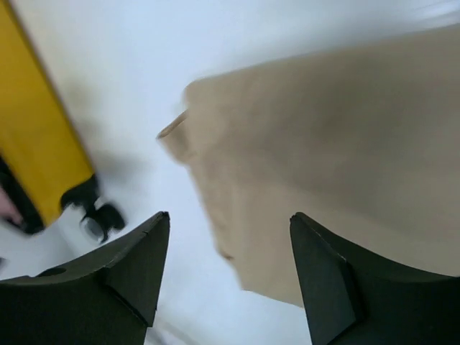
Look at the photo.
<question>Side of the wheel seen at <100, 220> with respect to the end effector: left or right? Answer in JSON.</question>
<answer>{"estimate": "left"}</answer>
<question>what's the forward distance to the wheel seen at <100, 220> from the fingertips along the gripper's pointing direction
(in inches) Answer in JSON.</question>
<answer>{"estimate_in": 6}</answer>
